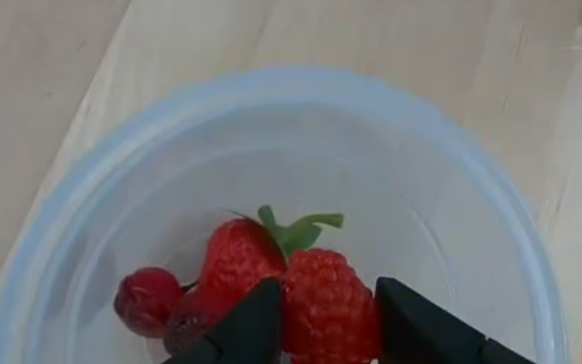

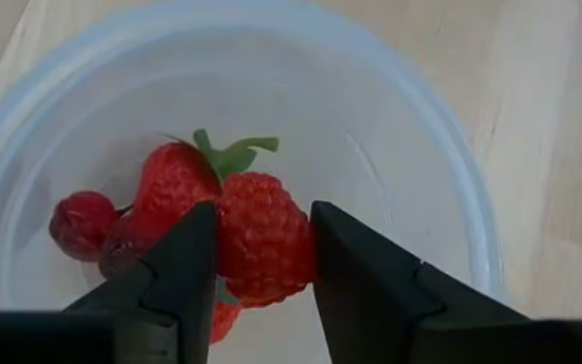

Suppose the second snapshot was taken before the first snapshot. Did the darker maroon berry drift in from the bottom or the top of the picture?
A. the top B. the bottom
A
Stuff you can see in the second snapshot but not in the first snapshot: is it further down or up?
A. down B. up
A
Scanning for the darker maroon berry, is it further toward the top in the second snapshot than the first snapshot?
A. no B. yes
B
